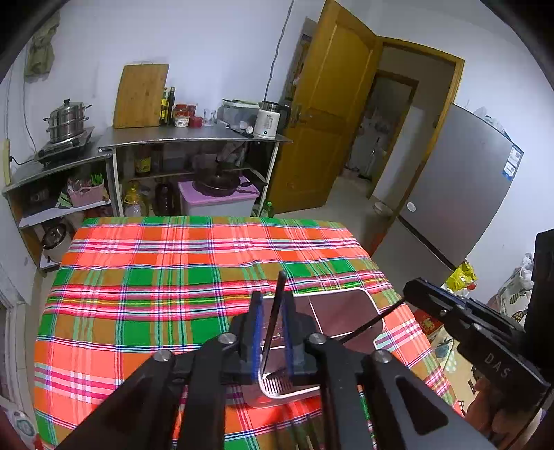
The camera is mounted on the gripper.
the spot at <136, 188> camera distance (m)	1.240
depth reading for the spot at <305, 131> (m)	1.461
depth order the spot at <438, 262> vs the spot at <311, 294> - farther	spot at <438, 262>
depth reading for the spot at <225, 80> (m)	1.168
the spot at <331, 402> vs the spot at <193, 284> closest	spot at <331, 402>
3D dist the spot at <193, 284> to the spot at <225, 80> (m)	1.503
